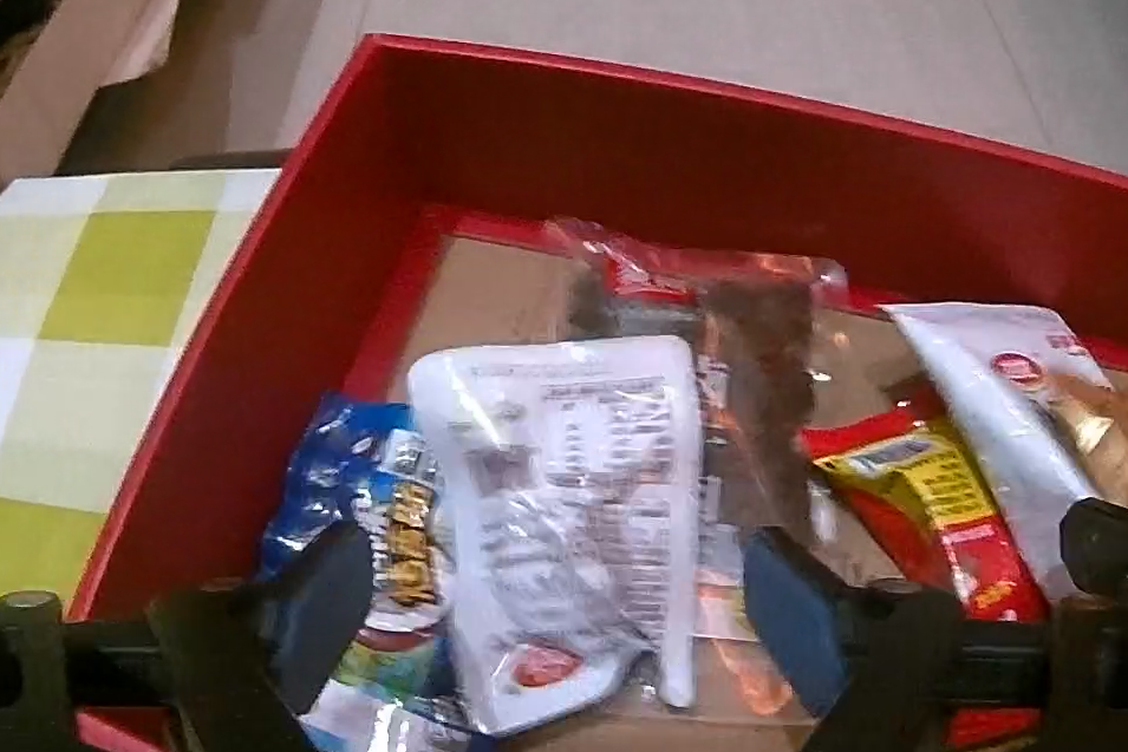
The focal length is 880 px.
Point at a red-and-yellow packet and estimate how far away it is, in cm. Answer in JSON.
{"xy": [904, 471], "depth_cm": 19.3}
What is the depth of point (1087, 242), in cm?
20.8
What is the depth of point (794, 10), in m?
0.730
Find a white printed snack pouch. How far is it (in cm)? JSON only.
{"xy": [562, 450], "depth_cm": 19.7}
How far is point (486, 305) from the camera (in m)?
0.256
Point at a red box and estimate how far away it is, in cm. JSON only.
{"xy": [431, 141], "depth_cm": 24.6}
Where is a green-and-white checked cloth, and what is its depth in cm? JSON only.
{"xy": [50, 327], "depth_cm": 25.9}
